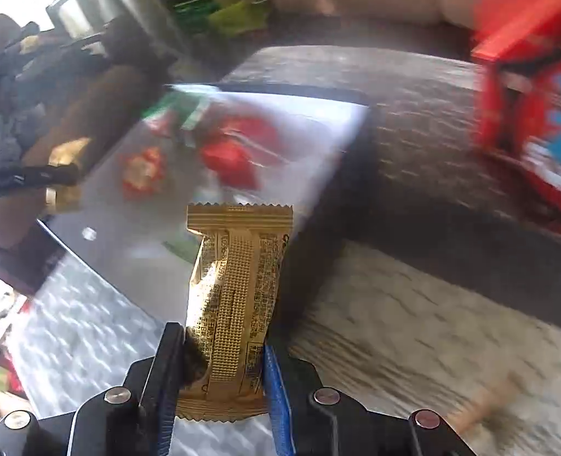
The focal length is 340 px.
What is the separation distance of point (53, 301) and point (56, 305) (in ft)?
0.049

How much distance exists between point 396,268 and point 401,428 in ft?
0.910

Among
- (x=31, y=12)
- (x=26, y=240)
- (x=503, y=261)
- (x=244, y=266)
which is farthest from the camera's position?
(x=31, y=12)

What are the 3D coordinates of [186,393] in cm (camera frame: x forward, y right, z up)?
(10.2, -3.1, -5.7)

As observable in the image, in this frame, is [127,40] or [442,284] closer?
[442,284]

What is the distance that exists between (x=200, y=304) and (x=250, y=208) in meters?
0.036

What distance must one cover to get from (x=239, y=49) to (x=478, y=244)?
1509mm

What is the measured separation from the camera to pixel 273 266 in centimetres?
11.1

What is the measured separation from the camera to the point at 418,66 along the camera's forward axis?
514mm

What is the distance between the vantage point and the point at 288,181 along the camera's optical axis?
416 millimetres

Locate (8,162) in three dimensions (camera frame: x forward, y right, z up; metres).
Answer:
(0.751, -0.798, 0.213)

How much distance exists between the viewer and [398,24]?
0.910m

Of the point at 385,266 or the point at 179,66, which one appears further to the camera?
the point at 179,66

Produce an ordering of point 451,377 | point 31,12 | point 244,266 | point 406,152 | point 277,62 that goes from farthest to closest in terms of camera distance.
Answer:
point 31,12, point 277,62, point 406,152, point 451,377, point 244,266

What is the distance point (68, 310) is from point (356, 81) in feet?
1.952

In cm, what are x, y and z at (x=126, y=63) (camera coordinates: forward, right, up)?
(93.7, -48.6, 55.6)

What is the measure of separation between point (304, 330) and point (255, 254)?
0.756 ft

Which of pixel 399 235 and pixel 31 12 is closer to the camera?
pixel 399 235

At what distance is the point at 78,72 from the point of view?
2.945ft

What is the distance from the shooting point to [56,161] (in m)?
0.274

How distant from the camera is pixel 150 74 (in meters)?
0.984

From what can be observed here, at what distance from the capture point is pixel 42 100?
823 millimetres

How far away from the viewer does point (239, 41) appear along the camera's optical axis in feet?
4.684
